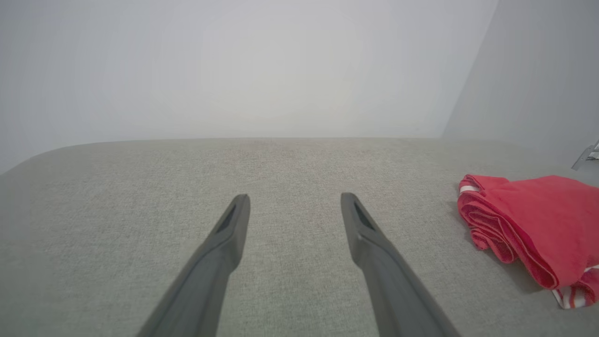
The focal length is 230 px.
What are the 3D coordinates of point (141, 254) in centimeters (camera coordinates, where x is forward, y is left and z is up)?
(20.3, 14.3, -8.5)

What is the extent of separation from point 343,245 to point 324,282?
0.04 metres

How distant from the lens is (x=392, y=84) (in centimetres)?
64.0

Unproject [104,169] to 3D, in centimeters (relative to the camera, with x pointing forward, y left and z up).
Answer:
(32.0, 28.0, -1.2)

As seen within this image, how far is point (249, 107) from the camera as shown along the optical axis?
1.922 feet

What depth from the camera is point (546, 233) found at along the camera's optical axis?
0.22 m

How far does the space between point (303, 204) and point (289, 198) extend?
0.02m

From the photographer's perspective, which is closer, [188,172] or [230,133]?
[188,172]

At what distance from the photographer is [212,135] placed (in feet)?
1.97

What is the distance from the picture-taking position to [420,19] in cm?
56.6

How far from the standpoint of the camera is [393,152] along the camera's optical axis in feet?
1.32

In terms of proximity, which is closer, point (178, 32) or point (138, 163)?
point (138, 163)

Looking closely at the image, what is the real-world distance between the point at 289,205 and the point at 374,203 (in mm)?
103

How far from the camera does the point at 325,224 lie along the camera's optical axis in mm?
244

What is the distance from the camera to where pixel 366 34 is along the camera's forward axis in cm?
55.8

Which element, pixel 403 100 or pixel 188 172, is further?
pixel 403 100

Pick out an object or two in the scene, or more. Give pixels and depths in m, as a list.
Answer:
- garment [538, 220]: 0.230 m

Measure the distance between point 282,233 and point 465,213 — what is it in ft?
0.70
